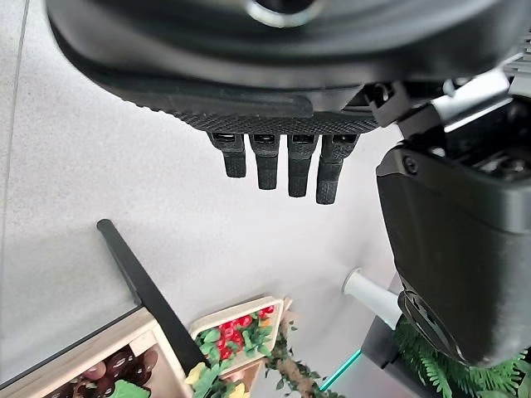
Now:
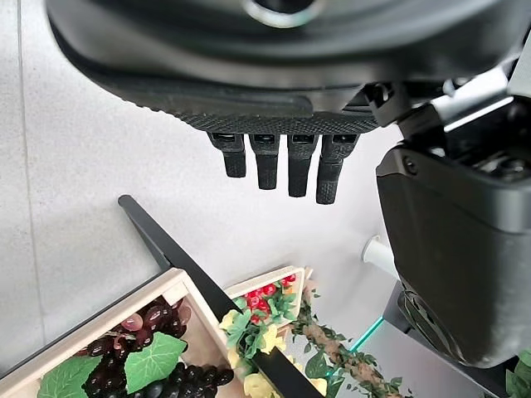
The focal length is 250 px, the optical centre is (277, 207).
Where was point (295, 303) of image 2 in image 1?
[271, 337]
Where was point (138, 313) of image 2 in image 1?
[102, 362]
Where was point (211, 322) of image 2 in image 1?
[177, 375]
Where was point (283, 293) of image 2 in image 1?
[259, 326]
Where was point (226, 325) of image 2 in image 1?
[193, 380]
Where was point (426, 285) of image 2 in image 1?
on the gripper
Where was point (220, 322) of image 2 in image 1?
[186, 375]
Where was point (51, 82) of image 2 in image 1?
[44, 106]
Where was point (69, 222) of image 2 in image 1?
[42, 244]
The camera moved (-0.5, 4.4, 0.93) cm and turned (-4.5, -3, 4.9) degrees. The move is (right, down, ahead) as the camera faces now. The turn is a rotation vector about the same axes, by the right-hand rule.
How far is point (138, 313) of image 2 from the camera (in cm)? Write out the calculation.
In image 1: (102, 362)
Lens distortion: small
With the camera's turn undone = (102, 362) rotated by (4.5, 3, -4.9) degrees = (140, 344)
Disparity in y = 344 - 313 = 31 px
Pixels from centre = 344 - 207 = 137 px
Depth = (focal length * move down - pixels from centre * move ahead) / disparity = (250 * 4.4 - 137 * 0.93) / 31 = (1100 - 127.41) / 31 = 972.59 / 31 = 31.4 cm
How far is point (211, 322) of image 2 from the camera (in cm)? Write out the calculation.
In image 1: (177, 375)
Lens distortion: small
With the camera's turn undone = (177, 375) rotated by (4.5, 3, -4.9) degrees = (209, 352)
Disparity in y = 352 - 322 = 30 px
Pixels from centre = 352 - 207 = 145 px
Depth = (focal length * move down - pixels from centre * move ahead) / disparity = (250 * 4.4 - 145 * 0.93) / 30 = (1100 - 134.85) / 30 = 965.15 / 30 = 32.2 cm
